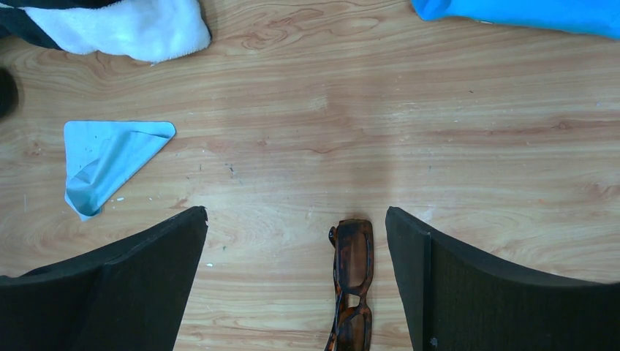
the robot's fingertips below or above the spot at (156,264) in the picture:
above
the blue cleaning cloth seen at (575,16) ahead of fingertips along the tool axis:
15.5 cm
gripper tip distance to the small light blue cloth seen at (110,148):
26.8 cm
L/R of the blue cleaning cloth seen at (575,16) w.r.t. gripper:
right
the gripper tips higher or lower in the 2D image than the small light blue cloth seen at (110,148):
lower
